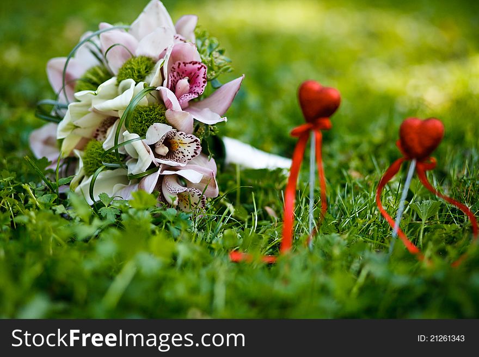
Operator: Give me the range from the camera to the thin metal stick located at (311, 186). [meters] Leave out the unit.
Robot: 0.547
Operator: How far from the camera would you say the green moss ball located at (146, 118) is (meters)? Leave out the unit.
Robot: 0.570
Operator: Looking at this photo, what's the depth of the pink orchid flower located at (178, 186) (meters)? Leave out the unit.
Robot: 0.572
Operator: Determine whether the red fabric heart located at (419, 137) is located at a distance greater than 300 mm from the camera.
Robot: Yes.
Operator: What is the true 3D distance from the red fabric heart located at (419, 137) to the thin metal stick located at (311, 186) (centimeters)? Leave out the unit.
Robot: 9.7
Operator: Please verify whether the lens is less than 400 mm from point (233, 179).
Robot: No.
